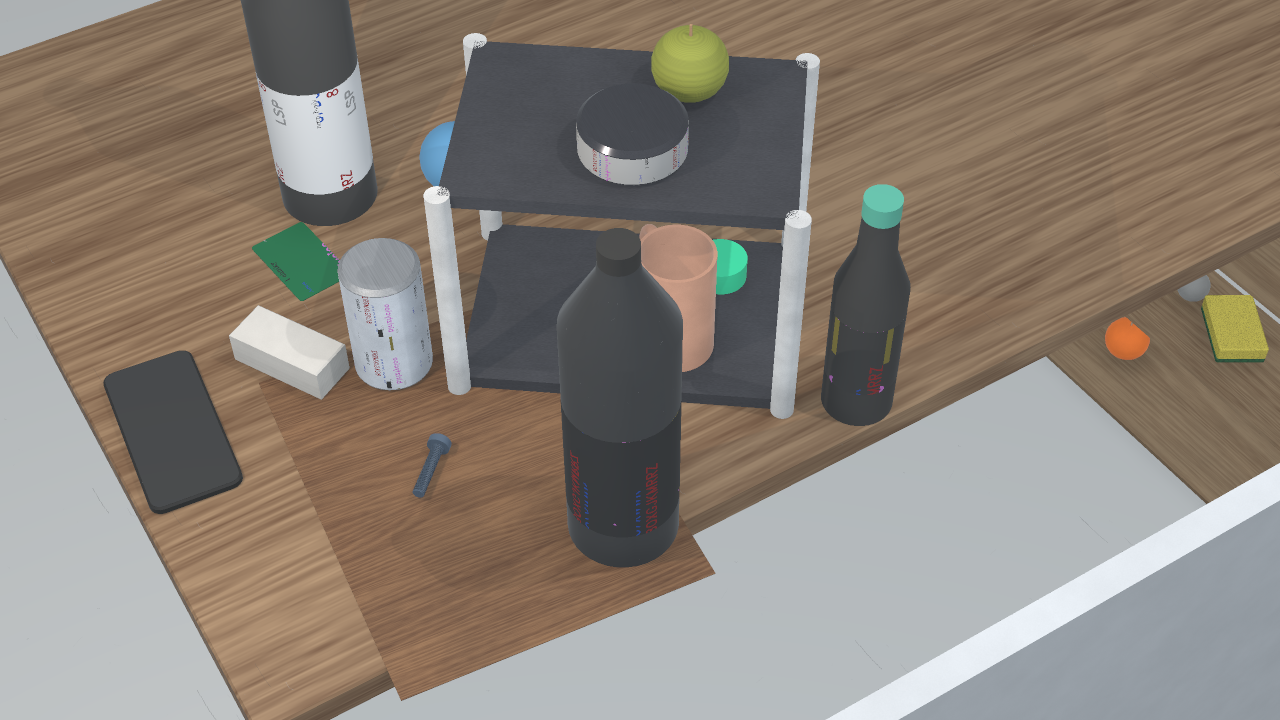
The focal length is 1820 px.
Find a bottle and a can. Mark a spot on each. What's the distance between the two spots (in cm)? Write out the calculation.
Bottle: at (867, 316), depth ≈ 140.0 cm
Can: at (632, 134), depth ≈ 135.5 cm
Gap across the image ≈ 22.6 cm
Depth gap = 140.0 - 135.5 = 4.5 cm
Total distance = √(gap across the image² + depth gap²) = √(22.6² + 4.5²) = 23.0 cm
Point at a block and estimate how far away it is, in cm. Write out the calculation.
Location: (289, 352)
Edges: (237, 327), (341, 376)
Span in pixels = √((341 - 237)² + (376 - 327)²) = 115 px
Physical span ≈ 9.8 cm
Depth = focal length · physical span / span in pixels = 1820 · 9.8 / 115 = 155.1 cm
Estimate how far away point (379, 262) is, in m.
1.455
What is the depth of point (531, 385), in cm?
152.0
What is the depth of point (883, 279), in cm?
138.3
